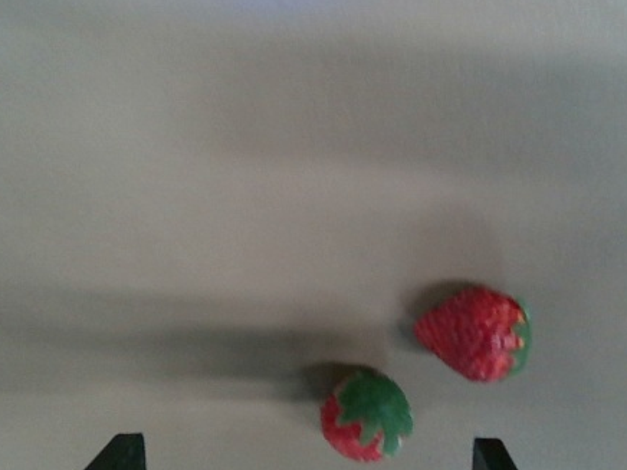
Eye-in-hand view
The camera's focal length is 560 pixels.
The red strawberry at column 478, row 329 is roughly 1.3 inches across.
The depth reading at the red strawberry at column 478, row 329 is 7.1 inches.
